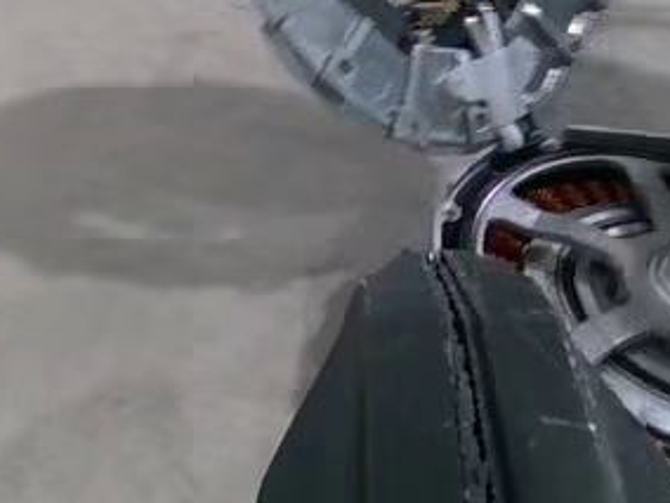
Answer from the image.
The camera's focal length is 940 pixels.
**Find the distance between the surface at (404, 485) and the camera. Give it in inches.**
2.5

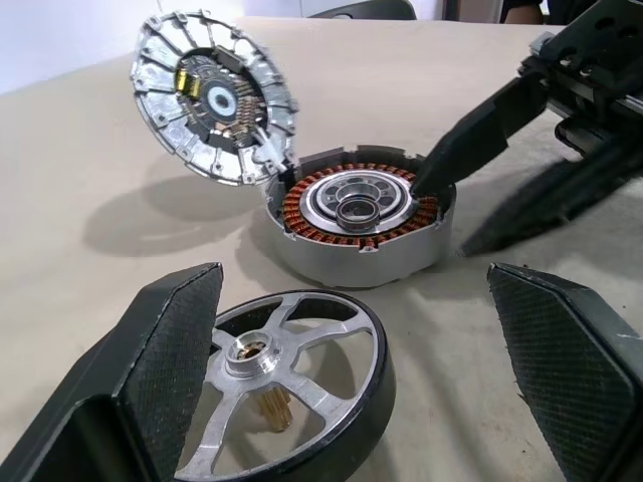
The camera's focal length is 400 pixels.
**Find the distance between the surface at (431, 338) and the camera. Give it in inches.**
6.2

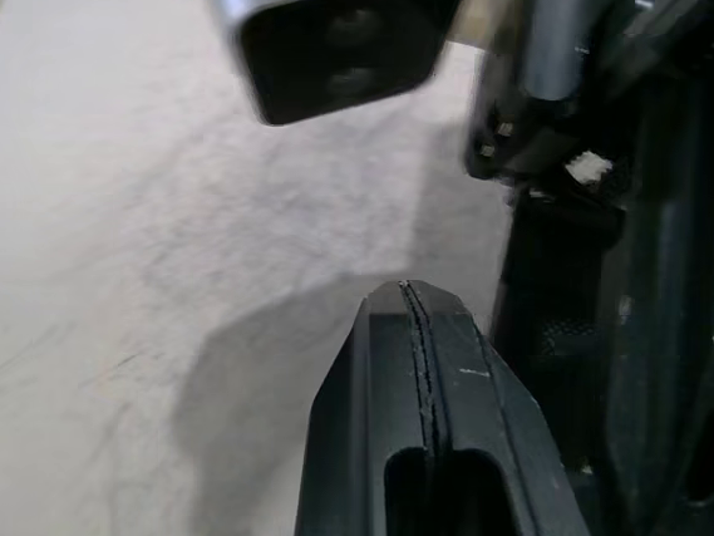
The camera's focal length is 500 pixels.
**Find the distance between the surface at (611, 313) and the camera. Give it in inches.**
3.0

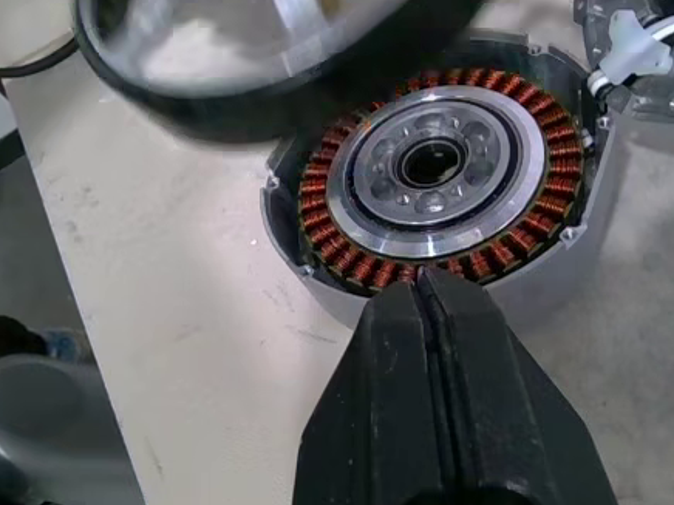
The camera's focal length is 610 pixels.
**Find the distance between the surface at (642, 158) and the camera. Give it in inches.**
6.3

